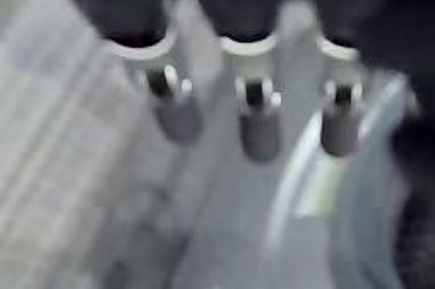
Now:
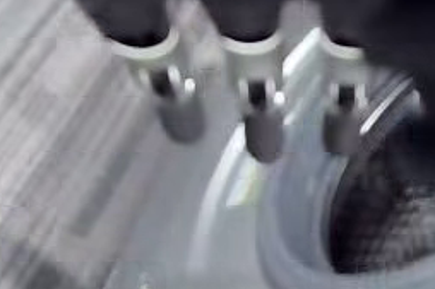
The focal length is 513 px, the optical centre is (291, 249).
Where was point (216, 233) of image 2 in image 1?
[287, 245]
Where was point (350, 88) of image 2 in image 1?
on the gripper
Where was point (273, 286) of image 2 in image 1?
out of view
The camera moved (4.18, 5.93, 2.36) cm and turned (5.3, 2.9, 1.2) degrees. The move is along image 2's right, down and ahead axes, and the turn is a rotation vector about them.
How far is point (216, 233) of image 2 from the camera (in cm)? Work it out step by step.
Match in image 1: (287, 245)
Lens distortion: small
With the camera's turn undone = (287, 245) rotated by (-5.3, -2.9, -1.2) degrees = (261, 293)
Shift in y = 293 - 233 = 60 px
Pixels from centre = 293 - 249 = 44 px
Depth = (focal length · move down - pixels from centre · move ahead) / shift = (513 · 5.93 - 44 · 2.36) / 60 = (3042.09 - 103.84) / 60 = 2938.25 / 60 = 49.0 cm
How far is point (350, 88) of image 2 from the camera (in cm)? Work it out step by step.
Match in image 1: it moves with the camera, so can't triangulate
Depth ≈ 14.4 cm
